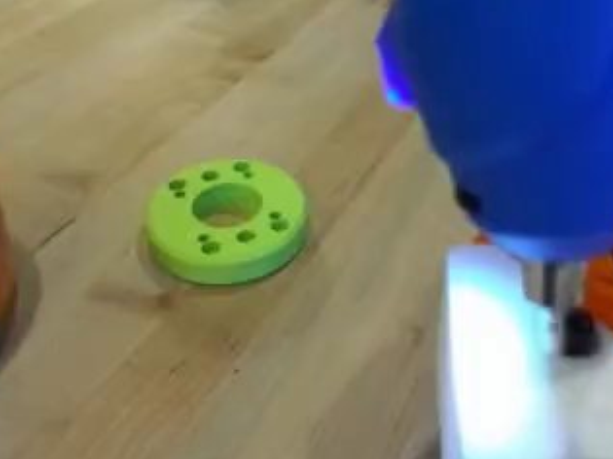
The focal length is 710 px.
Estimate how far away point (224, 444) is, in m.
0.303
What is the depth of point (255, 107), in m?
0.510
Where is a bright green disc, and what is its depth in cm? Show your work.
Location: (226, 214)
Edge pixels: (146, 221), (306, 221)
Span in pixels = 306 - 146 = 160 px
Actual span ≈ 8.5 cm
Distance = focal length × actual span / span in pixels = 710 × 8.5 / 160 = 37.7 cm
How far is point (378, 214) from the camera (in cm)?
42.8
